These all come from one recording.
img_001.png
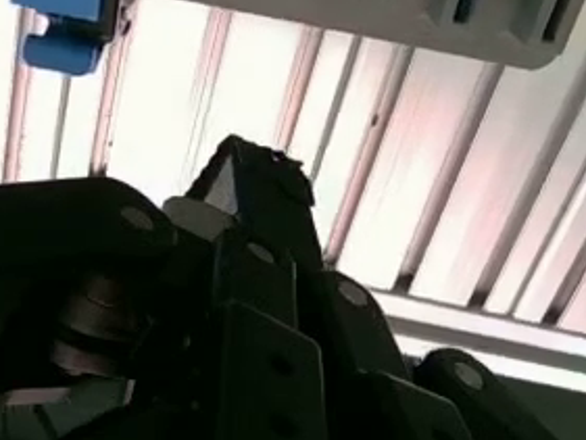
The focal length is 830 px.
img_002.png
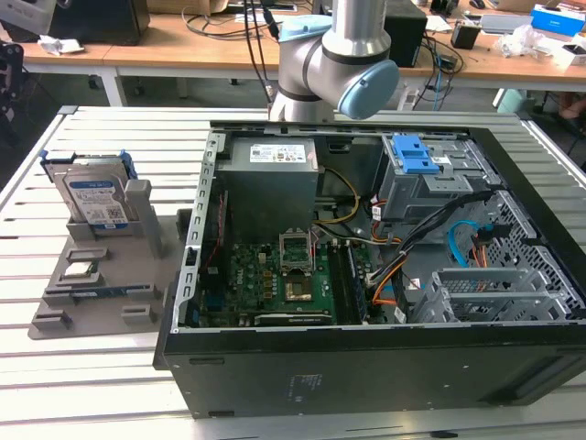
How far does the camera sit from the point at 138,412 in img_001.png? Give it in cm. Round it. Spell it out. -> nine centimetres
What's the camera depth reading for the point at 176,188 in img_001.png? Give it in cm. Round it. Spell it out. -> thirty-nine centimetres
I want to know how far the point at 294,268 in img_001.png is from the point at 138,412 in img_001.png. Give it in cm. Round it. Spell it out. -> four centimetres
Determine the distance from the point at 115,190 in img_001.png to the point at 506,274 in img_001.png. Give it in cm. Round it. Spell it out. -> thirty-four centimetres
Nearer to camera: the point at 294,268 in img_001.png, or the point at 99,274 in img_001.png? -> the point at 99,274 in img_001.png
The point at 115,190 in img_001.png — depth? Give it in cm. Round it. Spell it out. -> eleven centimetres
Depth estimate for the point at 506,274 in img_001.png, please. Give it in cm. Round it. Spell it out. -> forty-two centimetres
